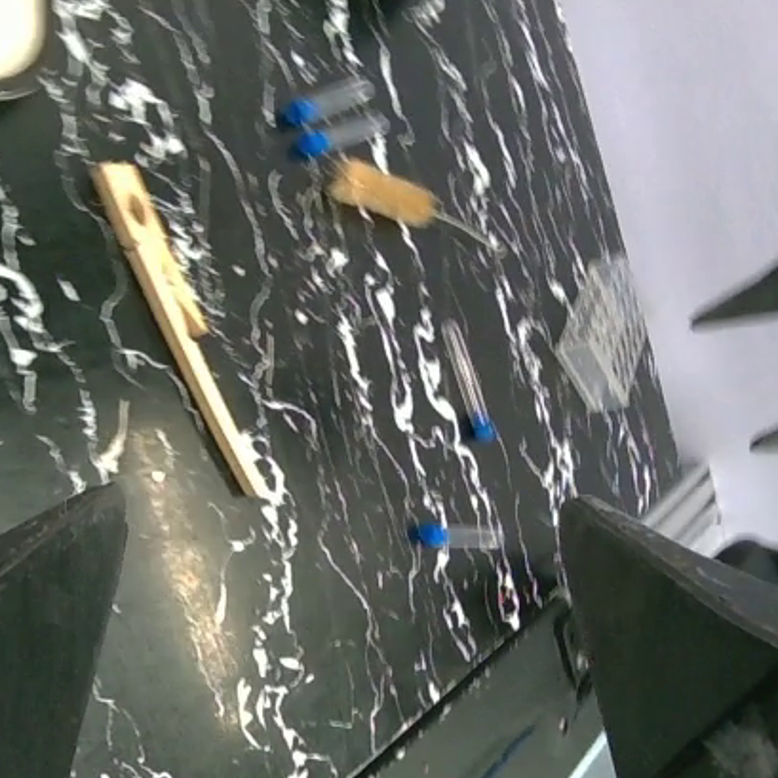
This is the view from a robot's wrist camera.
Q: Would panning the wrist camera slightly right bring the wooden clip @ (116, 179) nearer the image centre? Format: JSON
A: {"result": "no"}
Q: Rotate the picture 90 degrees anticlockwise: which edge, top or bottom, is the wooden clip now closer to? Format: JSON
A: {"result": "bottom"}
